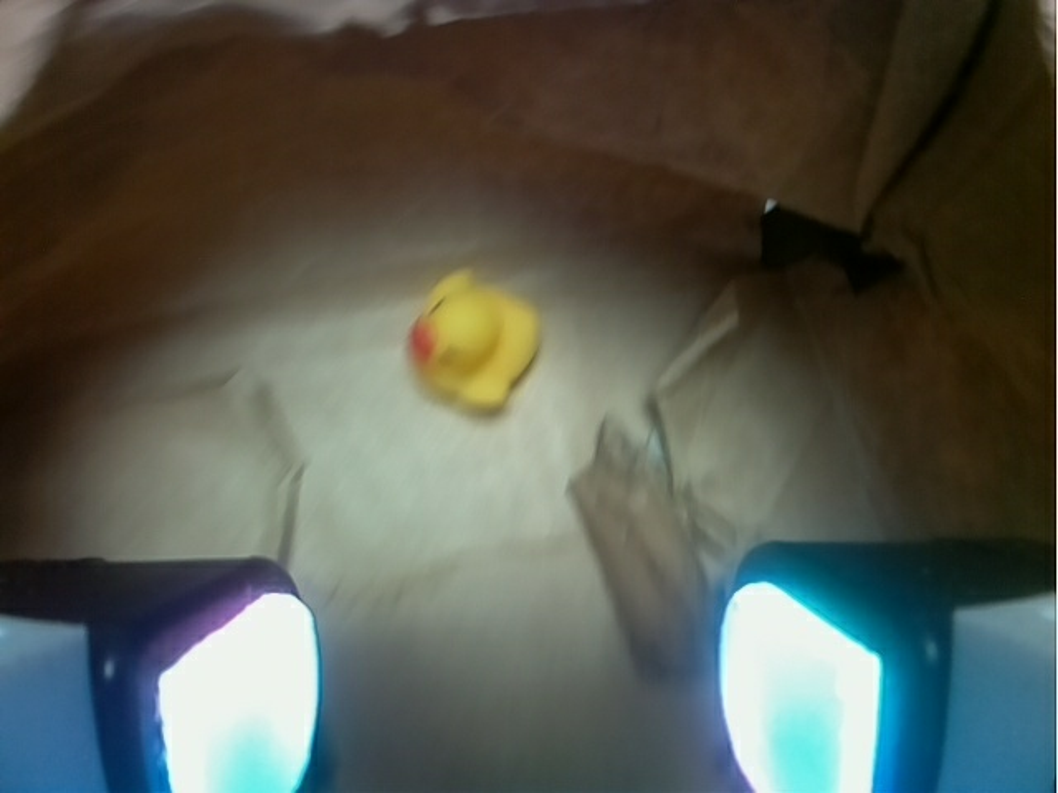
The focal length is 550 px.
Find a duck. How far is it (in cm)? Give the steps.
Position in the image: (475, 334)
Edges: (422, 314), (525, 373)
Size in pixels = √((525 - 422)² + (373 - 314)²) = 119 px
Physical size ≈ 3.1 cm
Depth = focal length · physical size / size in pixels = 550 · 3.1 / 119 = 14.3 cm
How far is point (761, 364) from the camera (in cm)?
15.1
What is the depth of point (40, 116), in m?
0.079
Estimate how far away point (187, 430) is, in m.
0.139
